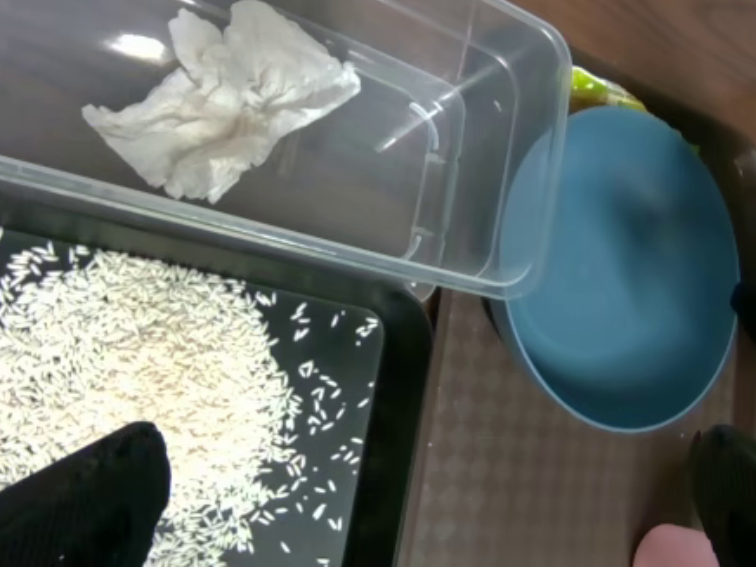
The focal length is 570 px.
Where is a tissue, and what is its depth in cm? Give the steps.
Location: (257, 82)
Edge pixels: (143, 177), (295, 25)
Apparent size = sqrt((295 - 143)^2 + (177 - 25)^2) = 215 px
Real size: about 10.1 cm
Depth = focal length * real size / apparent size = 570 * 10.1 / 215 = 26.8 cm
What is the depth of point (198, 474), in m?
0.27
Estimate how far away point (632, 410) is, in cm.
36.2
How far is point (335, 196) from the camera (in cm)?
31.1
